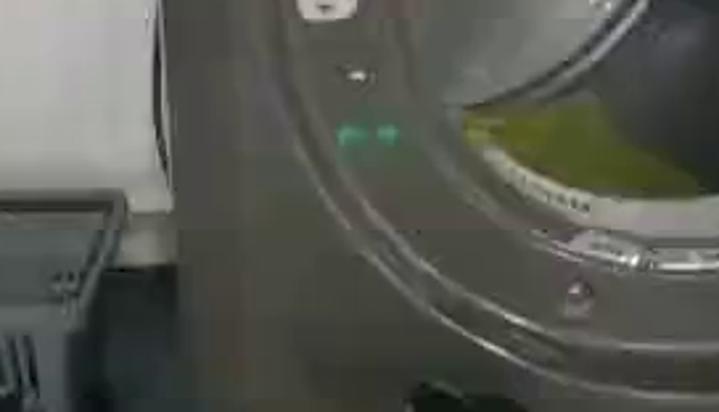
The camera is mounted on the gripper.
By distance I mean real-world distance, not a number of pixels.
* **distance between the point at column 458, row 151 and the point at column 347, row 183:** 3 mm
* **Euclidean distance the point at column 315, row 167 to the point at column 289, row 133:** 1 mm
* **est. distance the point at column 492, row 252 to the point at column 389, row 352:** 4 mm
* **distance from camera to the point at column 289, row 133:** 21 mm
